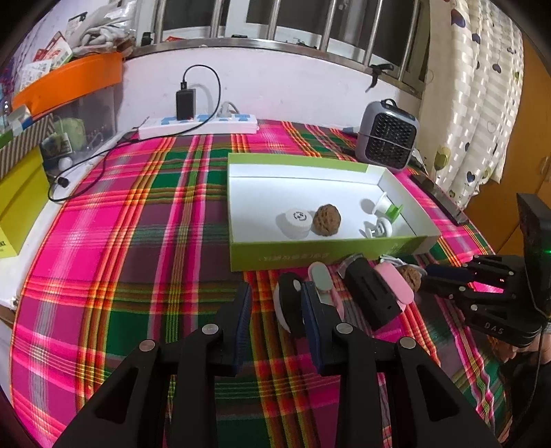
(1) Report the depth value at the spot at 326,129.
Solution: 50.8 cm
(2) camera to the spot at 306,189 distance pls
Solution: 26.5 cm
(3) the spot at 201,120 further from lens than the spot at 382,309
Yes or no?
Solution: yes
